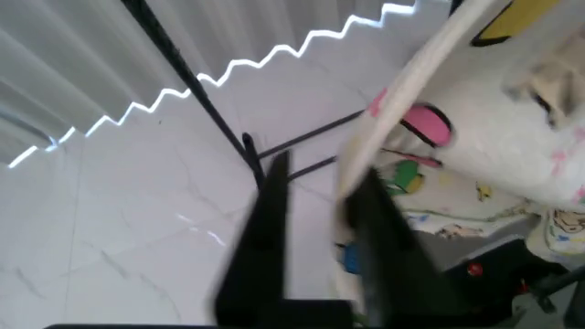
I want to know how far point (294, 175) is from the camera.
43.3 inches

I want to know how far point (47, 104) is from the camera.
50.2 inches

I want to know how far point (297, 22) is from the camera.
52.3 inches

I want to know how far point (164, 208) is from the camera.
45.8 inches

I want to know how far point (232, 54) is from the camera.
54.7 inches

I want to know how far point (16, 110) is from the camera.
49.9 inches

